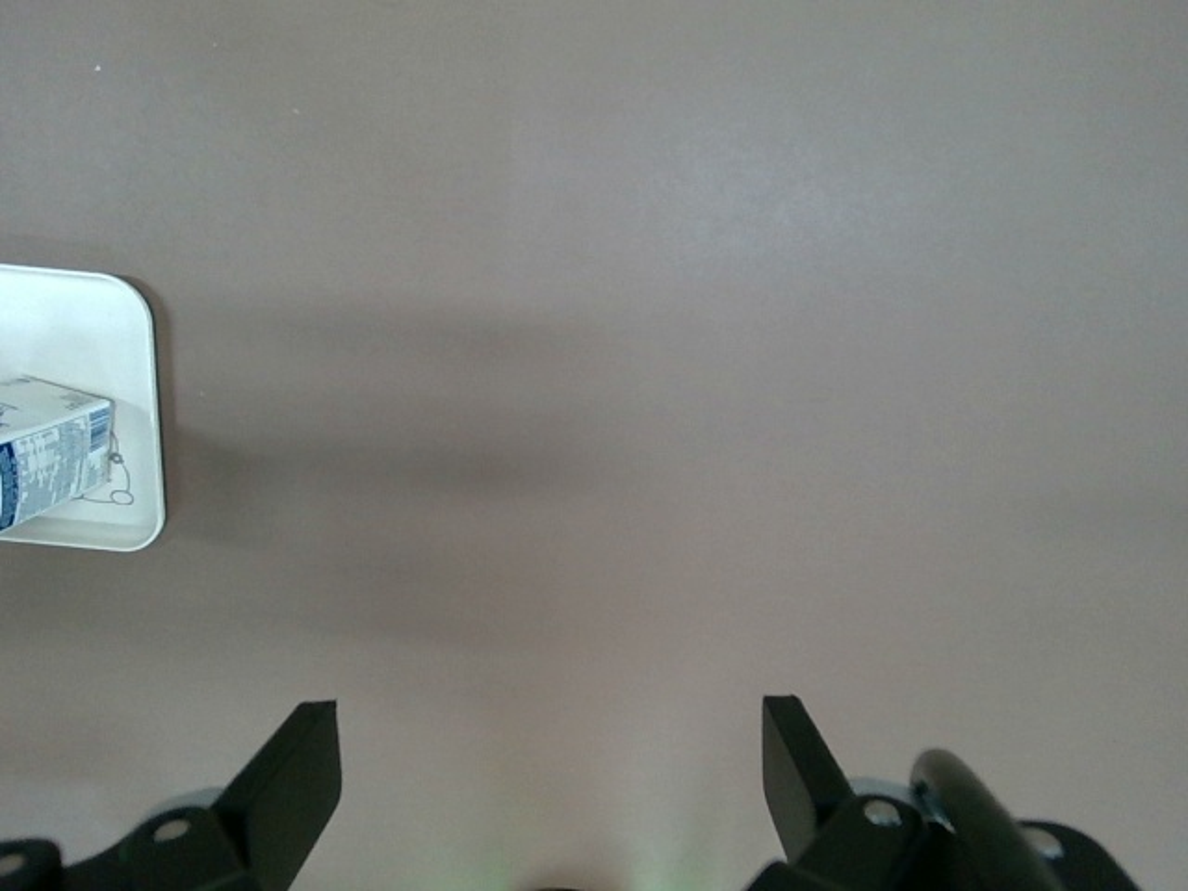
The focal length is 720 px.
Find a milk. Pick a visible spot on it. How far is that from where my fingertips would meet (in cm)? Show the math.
Where the fingertips would meet: pixel (551, 710), depth ≈ 16.4 cm
Milk: pixel (58, 464), depth ≈ 50.0 cm
Forward = object depth − fingertip depth = 50.0 − 16.4 = 33.6 cm
Right of the fingertips ≈ -36.8 cm
Down from the fingertips ≈ -4.8 cm
Total distance = √(forward² + right² + down²) = √(33.6² + (-36.8)² + (-4.8)²) = 50.1 cm
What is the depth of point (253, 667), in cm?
61.0
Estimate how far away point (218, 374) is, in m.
0.545
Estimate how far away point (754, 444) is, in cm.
54.8
